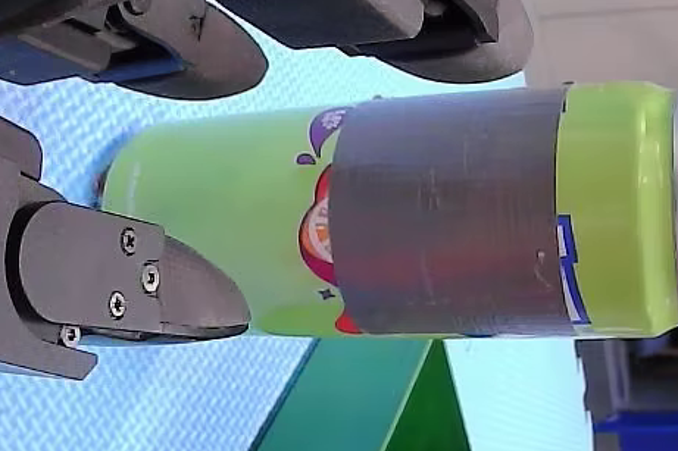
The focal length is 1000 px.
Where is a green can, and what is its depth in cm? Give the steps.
Location: (384, 216)
Opposite edges: (403, 100), (403, 334)
Apparent span = 334 - 100 = 234 px
True span ≈ 5.1 cm
Depth = focal length · true span / apparent span = 1000 · 5.1 / 234 = 21.8 cm
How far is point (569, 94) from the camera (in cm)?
20.7
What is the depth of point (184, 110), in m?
0.28
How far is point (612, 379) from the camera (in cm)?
294.0
